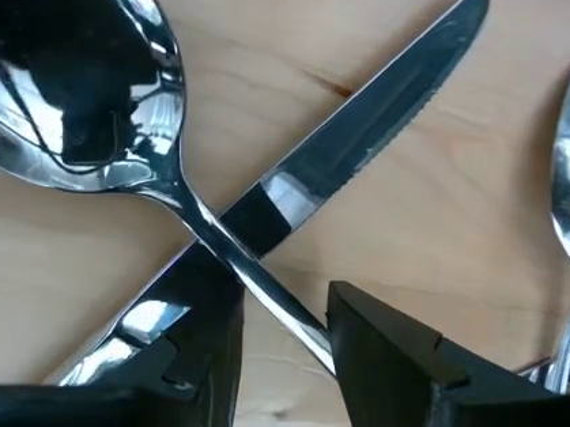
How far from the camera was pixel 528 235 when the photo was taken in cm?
13.2

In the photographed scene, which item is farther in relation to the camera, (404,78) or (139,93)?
(404,78)

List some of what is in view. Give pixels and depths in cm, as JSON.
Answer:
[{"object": "knife", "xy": [377, 109], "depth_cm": 10.1}]

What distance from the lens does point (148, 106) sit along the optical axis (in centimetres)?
7.8

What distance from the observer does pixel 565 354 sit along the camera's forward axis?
15.4 cm

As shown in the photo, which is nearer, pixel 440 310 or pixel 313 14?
pixel 313 14

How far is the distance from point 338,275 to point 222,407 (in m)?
0.05

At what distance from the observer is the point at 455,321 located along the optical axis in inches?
5.28

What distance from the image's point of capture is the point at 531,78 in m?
0.12

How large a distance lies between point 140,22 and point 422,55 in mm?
60

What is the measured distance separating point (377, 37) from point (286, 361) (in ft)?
0.27

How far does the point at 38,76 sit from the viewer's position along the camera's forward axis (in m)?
0.07

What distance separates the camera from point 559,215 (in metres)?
0.12

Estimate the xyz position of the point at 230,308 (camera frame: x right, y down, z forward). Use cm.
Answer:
(-1.1, 1.9, 8.7)

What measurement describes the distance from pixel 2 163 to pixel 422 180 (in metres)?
0.09

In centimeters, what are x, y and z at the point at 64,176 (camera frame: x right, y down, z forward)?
(-3.9, -0.7, 7.5)

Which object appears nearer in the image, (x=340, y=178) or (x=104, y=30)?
(x=104, y=30)

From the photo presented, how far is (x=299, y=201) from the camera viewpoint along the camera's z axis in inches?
4.00
